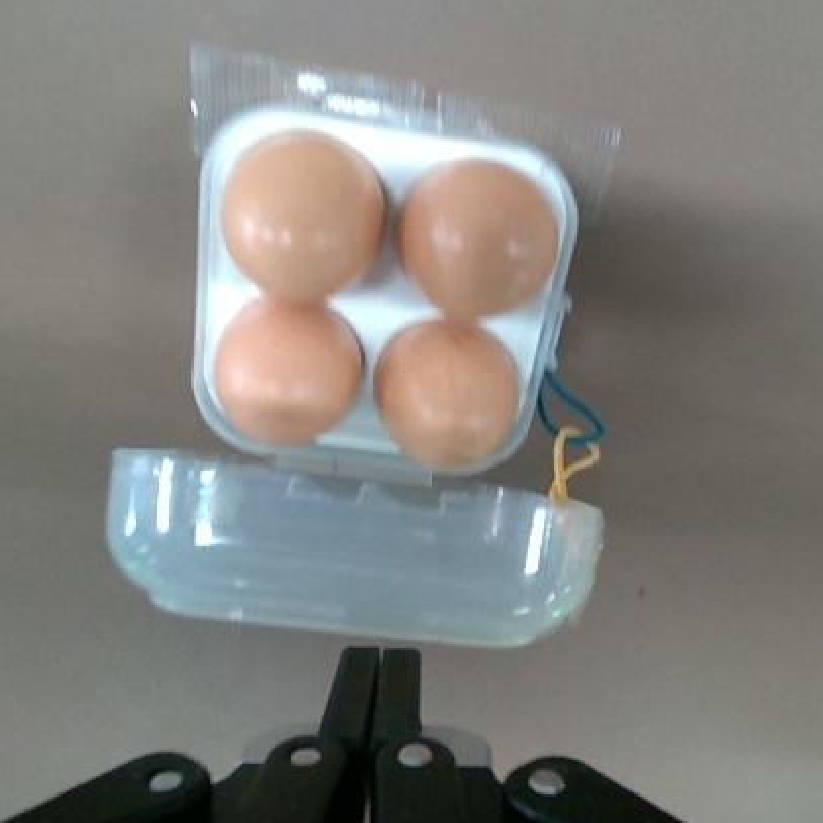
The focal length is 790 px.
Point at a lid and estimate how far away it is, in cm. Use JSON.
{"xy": [455, 563], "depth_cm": 24.4}
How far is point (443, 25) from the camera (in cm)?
22.5
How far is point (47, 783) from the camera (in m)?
0.34
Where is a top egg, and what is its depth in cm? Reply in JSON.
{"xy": [477, 225], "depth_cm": 19.9}
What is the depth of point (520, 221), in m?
0.20
